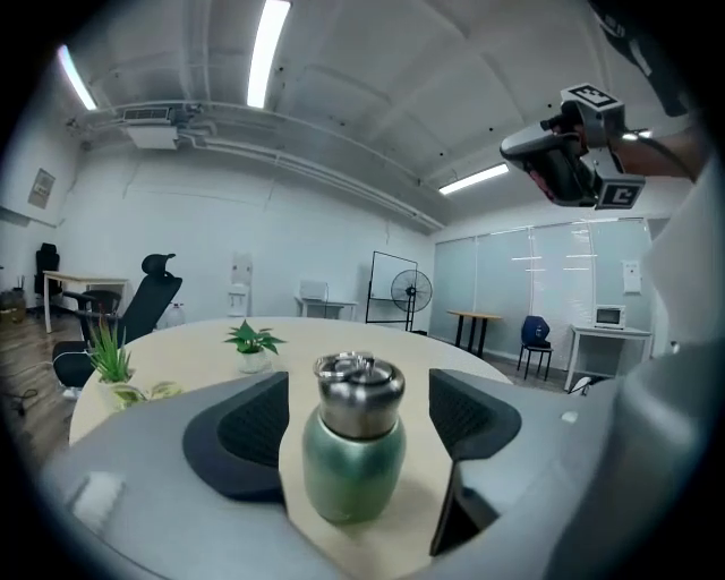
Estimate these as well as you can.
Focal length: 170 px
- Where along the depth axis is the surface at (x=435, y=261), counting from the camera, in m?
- Roughly 4.00 m.
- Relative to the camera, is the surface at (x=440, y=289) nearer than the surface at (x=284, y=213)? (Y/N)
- N
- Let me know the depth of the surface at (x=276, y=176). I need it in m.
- 2.34 m.
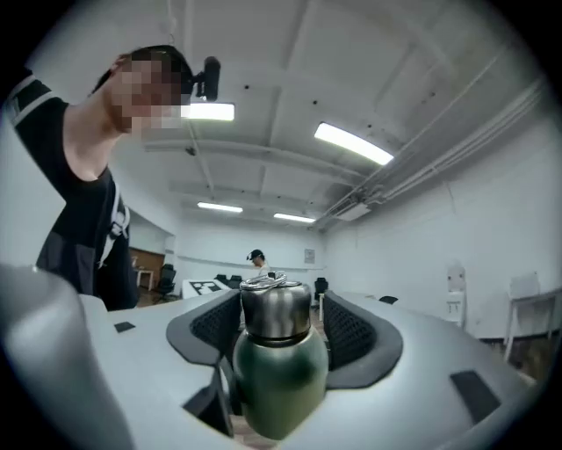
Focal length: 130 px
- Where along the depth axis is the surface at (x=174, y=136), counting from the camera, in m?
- Roughly 2.02 m.
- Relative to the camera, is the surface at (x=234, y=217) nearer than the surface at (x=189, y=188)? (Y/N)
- N
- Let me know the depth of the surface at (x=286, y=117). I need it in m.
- 1.83 m.
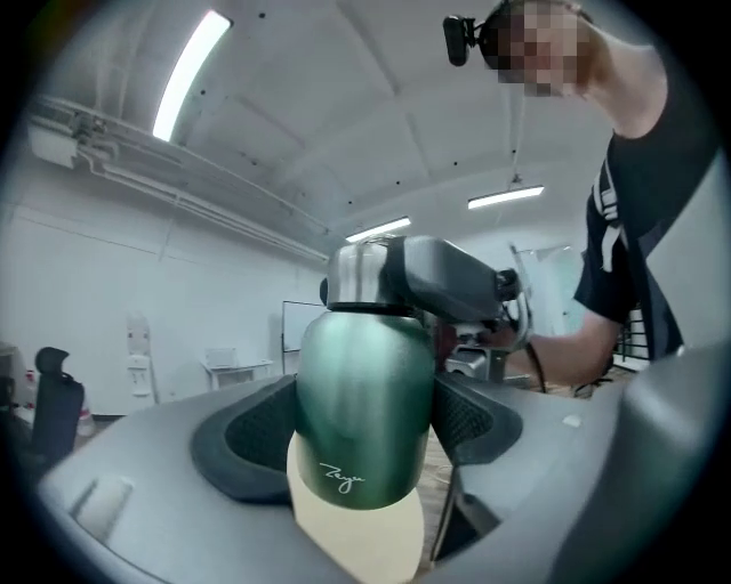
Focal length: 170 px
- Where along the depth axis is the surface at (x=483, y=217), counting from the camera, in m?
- Roughly 3.19 m.
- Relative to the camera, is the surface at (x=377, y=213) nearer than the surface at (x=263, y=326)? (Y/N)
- N
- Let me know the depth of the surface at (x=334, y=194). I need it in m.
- 3.04 m.
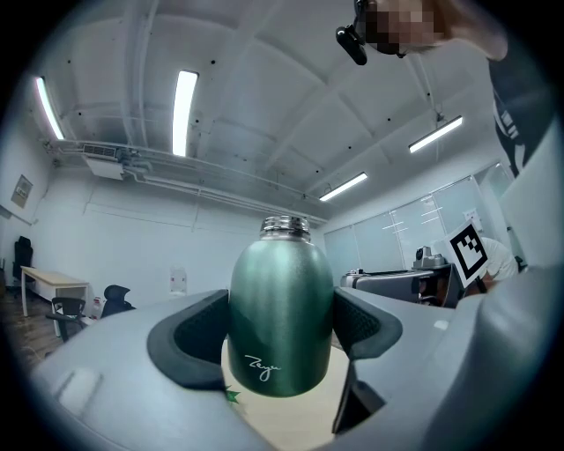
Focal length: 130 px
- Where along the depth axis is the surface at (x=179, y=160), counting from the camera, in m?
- Roughly 2.18 m.
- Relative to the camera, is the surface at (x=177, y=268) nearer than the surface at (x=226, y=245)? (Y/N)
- Y
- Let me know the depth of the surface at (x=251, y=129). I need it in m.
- 2.16 m.
